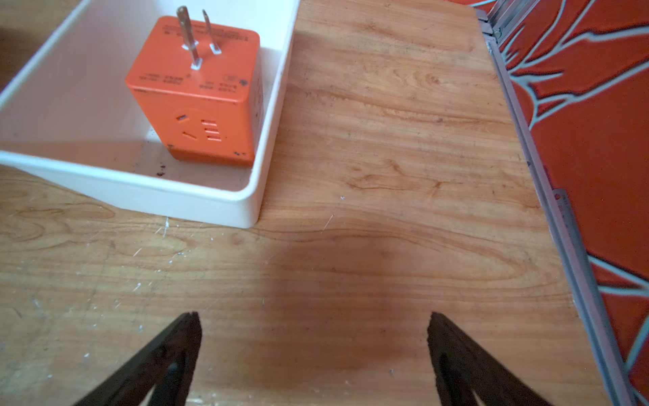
(1) Where does the orange block at (201, 106) sit relative to the end effector, in its frame, along all three axes? Reply in plain English.
Solution: 6.3 cm to the left, 7.5 cm up and 6.6 cm forward in the hand's frame.
(2) Give the horizontal offset in the image from the fingertips to the small white bin at (77, 136). Tell me briefly.
Solution: 12.9 cm to the left or so.
(3) If the gripper moves 14 cm in the direction it points, is it still short of the small white bin at (77, 136), or not?
Solution: No
